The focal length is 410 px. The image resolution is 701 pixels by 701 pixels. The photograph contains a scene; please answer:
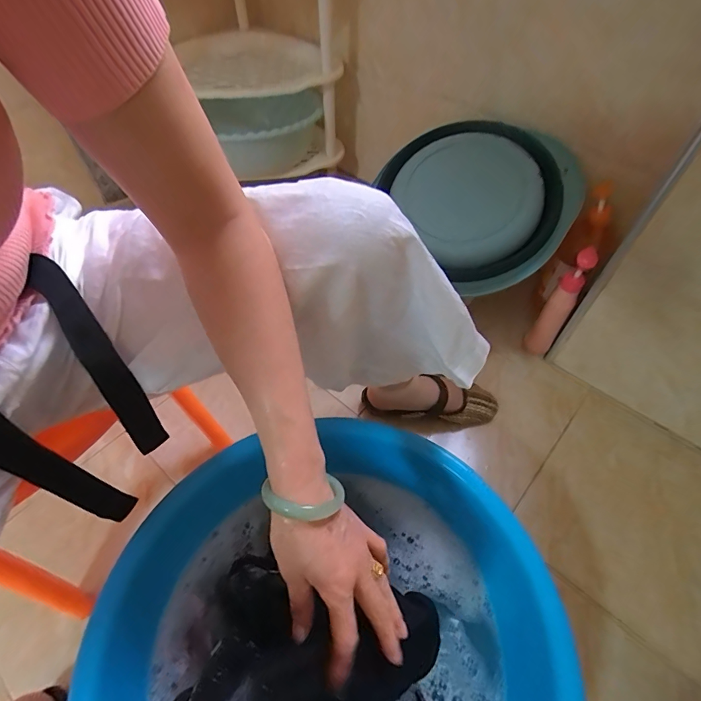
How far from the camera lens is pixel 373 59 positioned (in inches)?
36.05

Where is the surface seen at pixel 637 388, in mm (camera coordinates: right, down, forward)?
(511, 68, 727)

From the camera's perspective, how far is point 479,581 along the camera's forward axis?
539 mm

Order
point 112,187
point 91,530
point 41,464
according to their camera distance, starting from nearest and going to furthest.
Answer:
point 41,464 < point 91,530 < point 112,187

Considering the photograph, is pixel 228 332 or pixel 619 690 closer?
pixel 228 332

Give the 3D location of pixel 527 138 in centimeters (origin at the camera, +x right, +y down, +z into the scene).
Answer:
(31.3, -37.6, 72.5)

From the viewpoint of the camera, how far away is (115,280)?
372mm

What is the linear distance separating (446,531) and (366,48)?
0.99 meters

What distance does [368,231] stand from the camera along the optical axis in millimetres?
332

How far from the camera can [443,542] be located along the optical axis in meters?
0.56

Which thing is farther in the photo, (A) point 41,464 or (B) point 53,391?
(B) point 53,391

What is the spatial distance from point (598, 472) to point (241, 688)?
67.0 centimetres

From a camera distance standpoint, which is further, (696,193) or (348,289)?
(696,193)

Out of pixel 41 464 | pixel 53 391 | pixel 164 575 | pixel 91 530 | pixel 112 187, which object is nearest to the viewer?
pixel 41 464

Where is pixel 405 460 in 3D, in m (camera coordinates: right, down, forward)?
(0.074, 0.149, 0.554)

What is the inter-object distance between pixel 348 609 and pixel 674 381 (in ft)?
2.18

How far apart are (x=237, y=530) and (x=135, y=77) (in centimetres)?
54.6

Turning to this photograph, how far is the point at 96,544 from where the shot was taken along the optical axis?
63.8cm

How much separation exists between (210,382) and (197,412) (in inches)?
5.85

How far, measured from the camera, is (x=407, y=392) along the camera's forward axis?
698mm

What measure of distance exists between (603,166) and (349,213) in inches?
30.33

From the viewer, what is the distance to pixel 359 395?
2.530 ft

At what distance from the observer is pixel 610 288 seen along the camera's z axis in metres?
0.67
